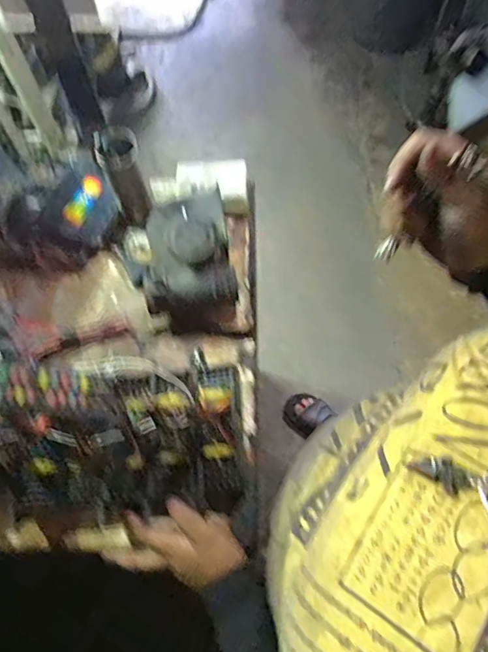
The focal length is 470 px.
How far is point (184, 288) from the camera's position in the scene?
1.878ft

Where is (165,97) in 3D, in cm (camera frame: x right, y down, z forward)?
(-33.6, -97.8, 200.4)

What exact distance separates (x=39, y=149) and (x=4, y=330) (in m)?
1.464

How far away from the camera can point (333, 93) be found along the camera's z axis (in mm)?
1855

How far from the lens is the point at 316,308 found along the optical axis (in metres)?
1.569

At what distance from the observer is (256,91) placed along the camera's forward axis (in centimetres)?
185.9

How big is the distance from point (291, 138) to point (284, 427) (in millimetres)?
1150

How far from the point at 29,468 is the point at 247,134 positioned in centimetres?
173.2

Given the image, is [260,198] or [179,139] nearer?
[260,198]

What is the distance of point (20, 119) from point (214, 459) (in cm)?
166.6

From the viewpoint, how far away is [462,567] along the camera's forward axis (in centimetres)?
21.4

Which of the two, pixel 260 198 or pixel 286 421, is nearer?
pixel 286 421

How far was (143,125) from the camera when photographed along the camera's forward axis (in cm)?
206.5

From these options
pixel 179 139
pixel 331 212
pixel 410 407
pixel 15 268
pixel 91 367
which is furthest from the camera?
pixel 179 139

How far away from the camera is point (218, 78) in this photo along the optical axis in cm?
190.8

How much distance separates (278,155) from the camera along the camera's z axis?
1896 mm

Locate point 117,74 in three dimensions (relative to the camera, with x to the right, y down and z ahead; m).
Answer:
(-0.524, -1.042, 1.946)

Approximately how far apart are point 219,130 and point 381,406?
1844 mm

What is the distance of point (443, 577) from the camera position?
21.8cm

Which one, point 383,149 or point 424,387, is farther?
point 383,149

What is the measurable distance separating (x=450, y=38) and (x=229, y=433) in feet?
6.760

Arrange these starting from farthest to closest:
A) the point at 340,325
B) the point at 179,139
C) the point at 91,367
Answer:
the point at 179,139, the point at 340,325, the point at 91,367

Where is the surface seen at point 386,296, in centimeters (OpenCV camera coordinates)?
(46.5, -9.5, 152.7)
